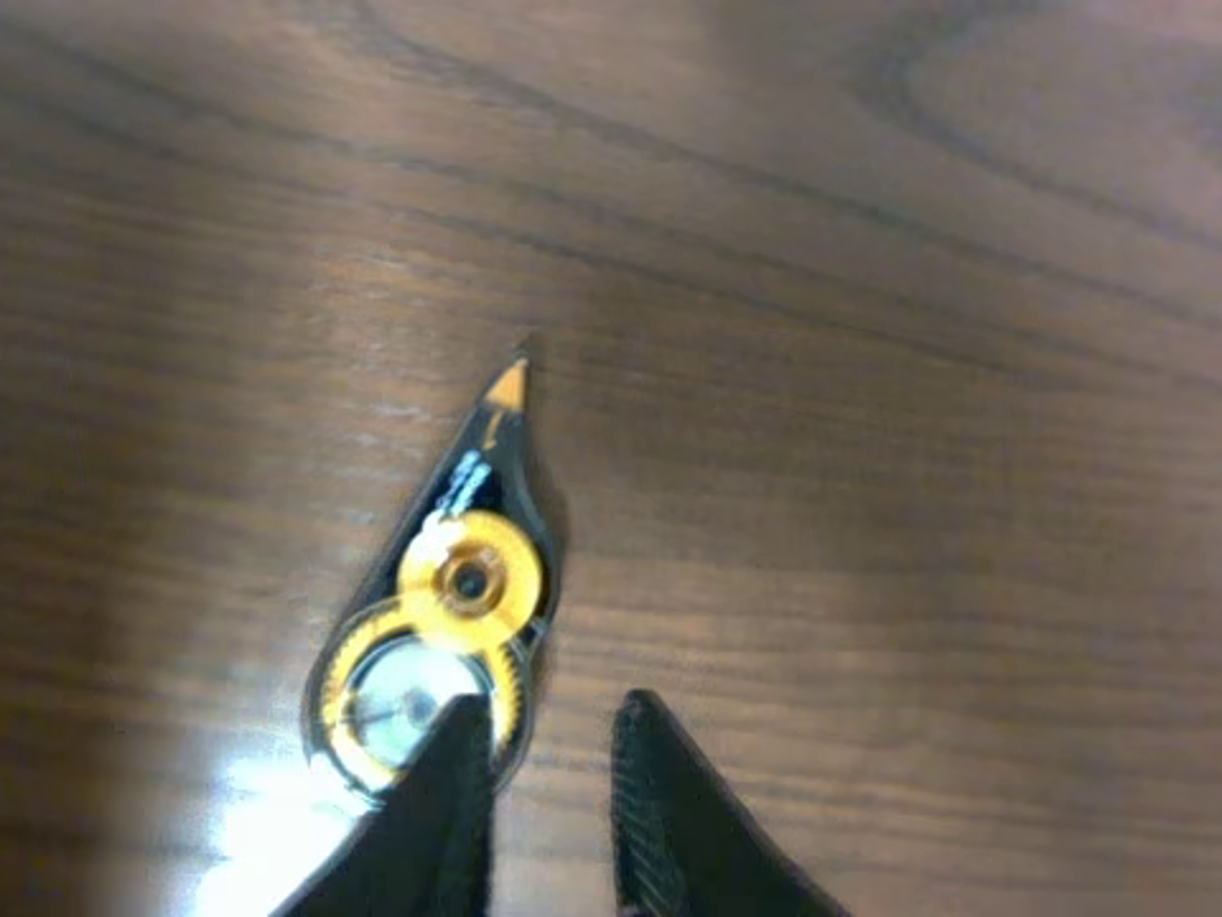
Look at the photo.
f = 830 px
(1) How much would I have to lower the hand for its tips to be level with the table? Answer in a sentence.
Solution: I'd estimate 3.5 inches.
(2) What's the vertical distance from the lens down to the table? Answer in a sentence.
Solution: The camera is at 7.3 inches.
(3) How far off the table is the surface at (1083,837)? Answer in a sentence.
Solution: It's 0.0 inches up.
